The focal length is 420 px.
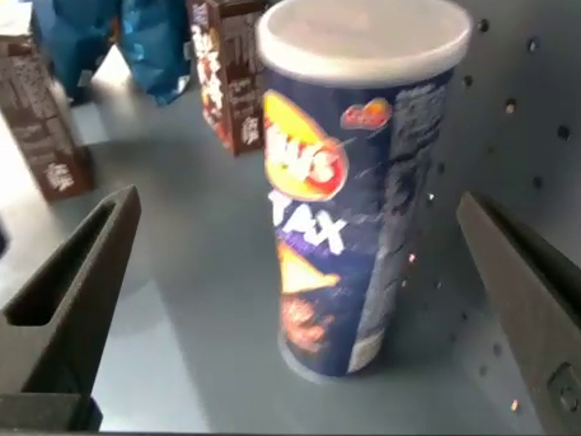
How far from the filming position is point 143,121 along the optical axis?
46.3 cm

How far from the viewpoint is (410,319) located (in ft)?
0.942

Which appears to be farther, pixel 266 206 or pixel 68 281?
pixel 266 206

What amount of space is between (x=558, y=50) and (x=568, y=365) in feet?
0.448

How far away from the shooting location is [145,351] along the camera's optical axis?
0.277 m

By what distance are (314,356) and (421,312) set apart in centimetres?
8.7

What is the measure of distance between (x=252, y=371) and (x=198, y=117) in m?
0.304

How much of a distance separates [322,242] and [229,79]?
23.8cm

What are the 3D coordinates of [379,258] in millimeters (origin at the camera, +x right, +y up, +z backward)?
(38, -17, -180)

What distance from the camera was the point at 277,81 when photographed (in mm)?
144

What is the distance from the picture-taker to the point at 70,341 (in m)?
0.077

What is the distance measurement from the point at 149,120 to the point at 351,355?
0.354 m

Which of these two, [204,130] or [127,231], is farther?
[204,130]

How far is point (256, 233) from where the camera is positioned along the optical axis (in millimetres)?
352

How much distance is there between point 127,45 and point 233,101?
0.616 ft

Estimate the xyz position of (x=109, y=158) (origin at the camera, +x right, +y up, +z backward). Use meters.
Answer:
(-0.185, 0.061, -0.418)

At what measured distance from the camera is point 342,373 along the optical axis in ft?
0.833

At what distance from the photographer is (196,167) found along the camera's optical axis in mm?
409

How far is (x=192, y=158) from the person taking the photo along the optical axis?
41.8cm

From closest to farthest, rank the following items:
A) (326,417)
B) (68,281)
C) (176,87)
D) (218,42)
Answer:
(68,281), (326,417), (218,42), (176,87)

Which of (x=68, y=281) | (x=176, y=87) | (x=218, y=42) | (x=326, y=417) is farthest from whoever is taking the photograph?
(x=176, y=87)

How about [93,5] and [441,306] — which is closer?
[441,306]

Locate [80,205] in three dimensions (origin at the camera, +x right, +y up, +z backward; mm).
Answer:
(-191, 12, -370)
